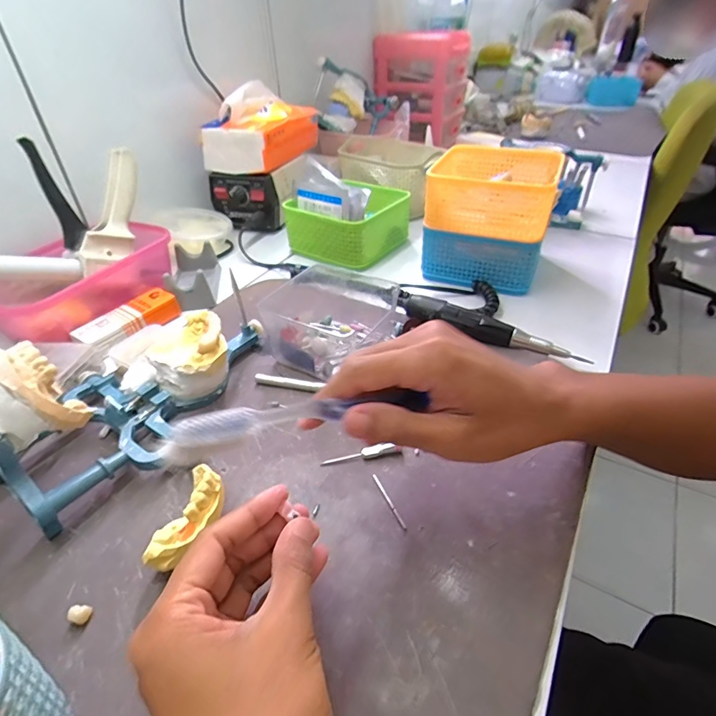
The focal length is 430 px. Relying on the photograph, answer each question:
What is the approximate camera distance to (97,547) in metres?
0.269

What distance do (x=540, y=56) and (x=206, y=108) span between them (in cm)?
172.8

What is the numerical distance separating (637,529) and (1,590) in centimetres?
113.5

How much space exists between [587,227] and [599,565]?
79.3 centimetres

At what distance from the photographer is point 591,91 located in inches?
54.40

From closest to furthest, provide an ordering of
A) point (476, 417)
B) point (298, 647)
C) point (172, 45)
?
point (298, 647)
point (476, 417)
point (172, 45)

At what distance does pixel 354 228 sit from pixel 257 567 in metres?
0.386

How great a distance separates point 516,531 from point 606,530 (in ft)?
2.987

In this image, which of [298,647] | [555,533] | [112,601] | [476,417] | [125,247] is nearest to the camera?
[298,647]

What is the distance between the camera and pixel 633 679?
412mm

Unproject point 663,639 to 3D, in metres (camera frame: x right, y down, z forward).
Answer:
(0.412, 0.380, 0.581)

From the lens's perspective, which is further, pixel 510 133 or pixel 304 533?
pixel 510 133

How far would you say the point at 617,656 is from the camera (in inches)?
17.10

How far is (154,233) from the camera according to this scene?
508 mm

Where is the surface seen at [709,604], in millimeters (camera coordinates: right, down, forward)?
(588, 413, 721)

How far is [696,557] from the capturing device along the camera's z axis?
0.729m

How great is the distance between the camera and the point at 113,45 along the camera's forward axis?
561 mm

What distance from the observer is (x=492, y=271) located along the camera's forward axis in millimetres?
478

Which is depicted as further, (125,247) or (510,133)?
(510,133)

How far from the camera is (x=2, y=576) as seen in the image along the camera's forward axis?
10.00 inches

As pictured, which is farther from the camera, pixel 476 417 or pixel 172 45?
pixel 172 45

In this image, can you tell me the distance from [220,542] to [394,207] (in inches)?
18.25

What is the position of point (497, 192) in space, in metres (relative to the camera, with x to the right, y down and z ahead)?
(0.137, -0.163, 0.424)
